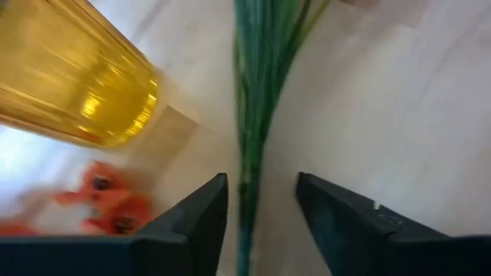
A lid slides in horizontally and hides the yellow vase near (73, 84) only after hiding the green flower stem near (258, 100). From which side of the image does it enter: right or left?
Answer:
right
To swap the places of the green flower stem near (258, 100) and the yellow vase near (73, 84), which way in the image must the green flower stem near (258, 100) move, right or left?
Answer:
left
